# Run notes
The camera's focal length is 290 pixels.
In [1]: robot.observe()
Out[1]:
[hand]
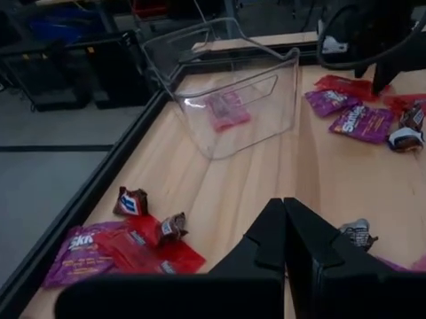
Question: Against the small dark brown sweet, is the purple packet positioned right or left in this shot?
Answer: right

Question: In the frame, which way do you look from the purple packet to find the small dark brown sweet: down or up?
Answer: down

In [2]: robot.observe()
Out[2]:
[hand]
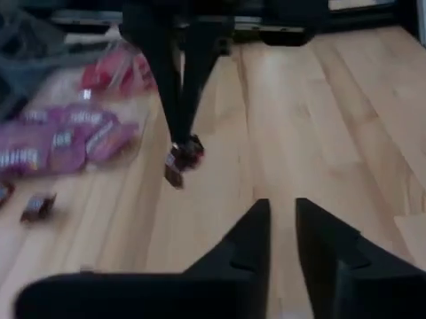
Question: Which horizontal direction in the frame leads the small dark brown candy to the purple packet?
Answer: right

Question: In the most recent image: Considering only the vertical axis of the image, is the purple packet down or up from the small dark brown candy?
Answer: up

